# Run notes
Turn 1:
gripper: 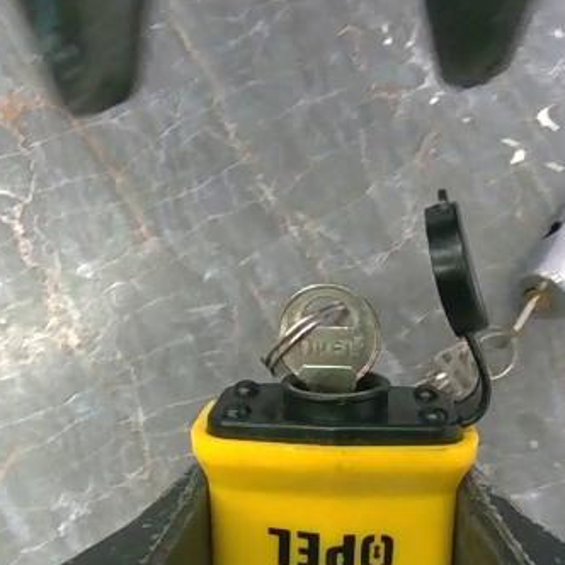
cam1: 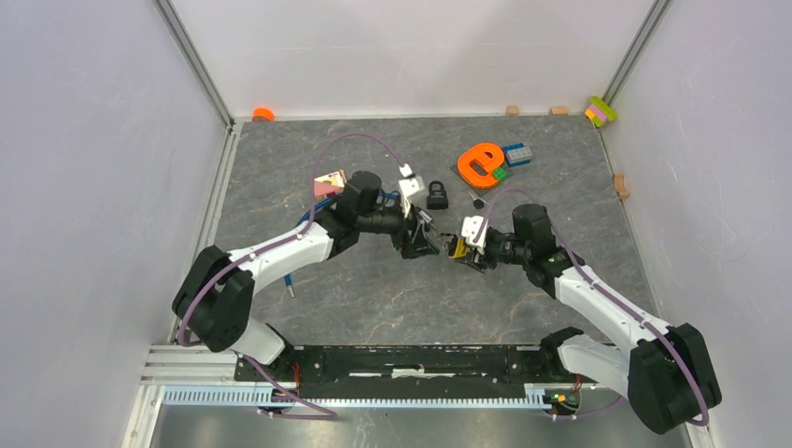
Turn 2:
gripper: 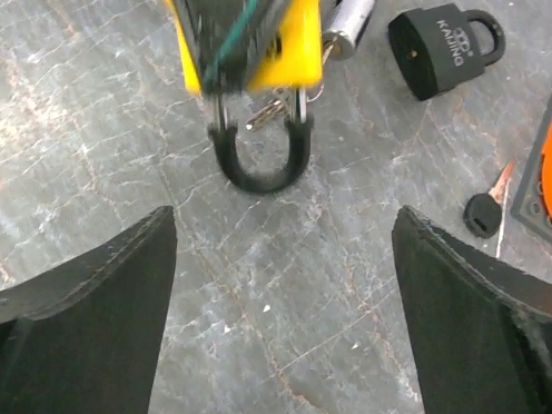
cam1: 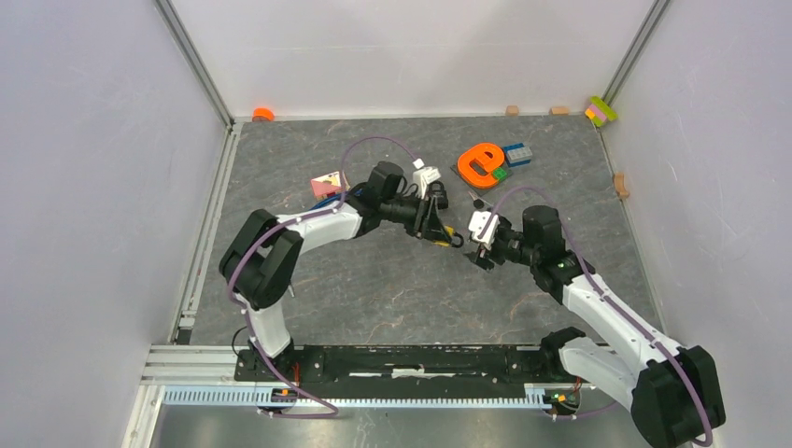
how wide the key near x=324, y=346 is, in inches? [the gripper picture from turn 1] 0.7 in
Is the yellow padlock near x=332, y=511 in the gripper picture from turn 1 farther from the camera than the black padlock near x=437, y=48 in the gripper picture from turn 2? No
